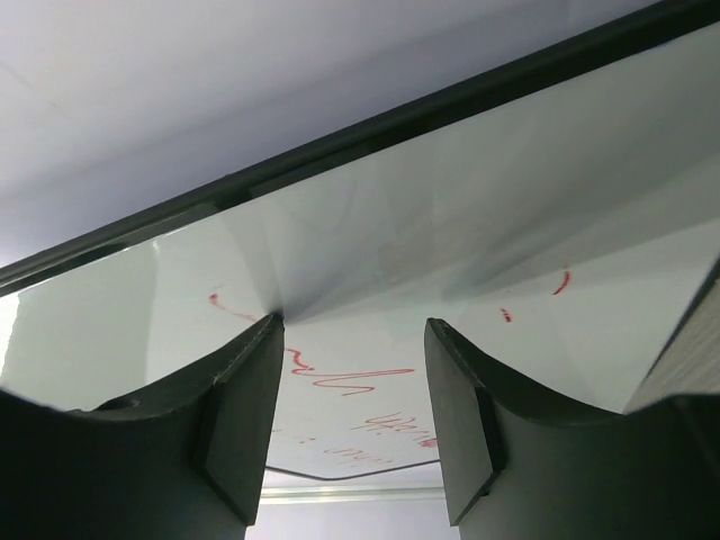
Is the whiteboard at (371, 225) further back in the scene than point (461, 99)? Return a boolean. true
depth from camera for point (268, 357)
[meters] around 0.123 meters
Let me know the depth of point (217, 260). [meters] around 0.128 meters
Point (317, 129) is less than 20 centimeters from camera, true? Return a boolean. true
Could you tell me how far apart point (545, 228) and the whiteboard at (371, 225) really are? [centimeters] around 4.8 centimeters
